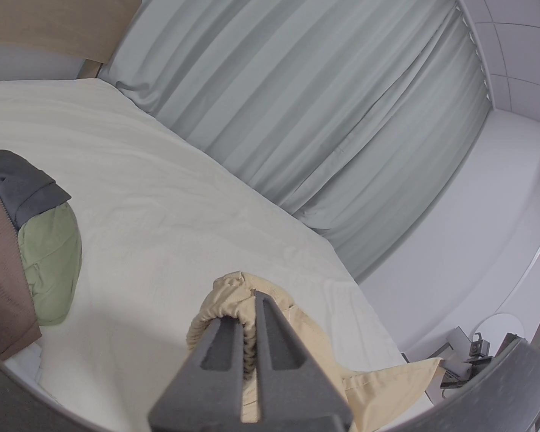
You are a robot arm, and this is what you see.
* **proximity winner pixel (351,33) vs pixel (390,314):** Pixel (351,33).
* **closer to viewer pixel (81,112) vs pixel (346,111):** Pixel (81,112).
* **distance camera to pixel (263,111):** 993mm.
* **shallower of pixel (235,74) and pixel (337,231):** Pixel (235,74).
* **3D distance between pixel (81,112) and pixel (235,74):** 741mm.
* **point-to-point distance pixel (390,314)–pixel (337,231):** 1008mm.
